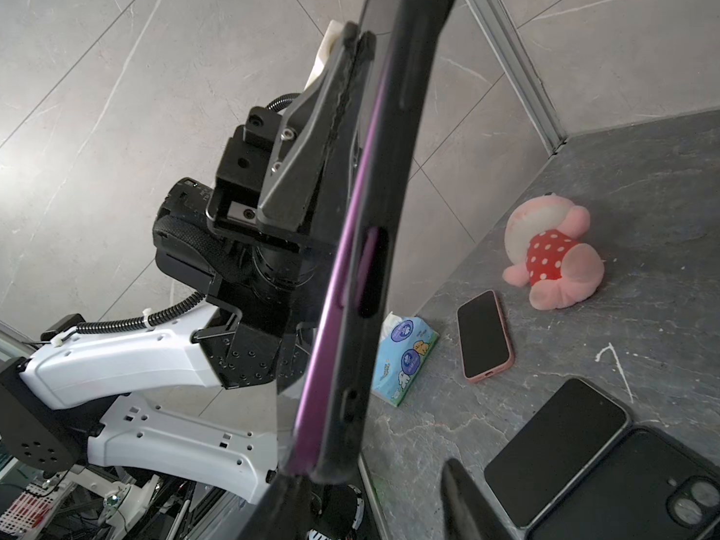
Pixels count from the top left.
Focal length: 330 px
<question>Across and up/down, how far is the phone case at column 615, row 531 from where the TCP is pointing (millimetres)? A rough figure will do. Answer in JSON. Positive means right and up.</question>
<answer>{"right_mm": 192, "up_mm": -195}</answer>
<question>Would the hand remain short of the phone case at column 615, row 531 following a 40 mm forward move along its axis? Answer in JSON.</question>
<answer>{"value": true}</answer>
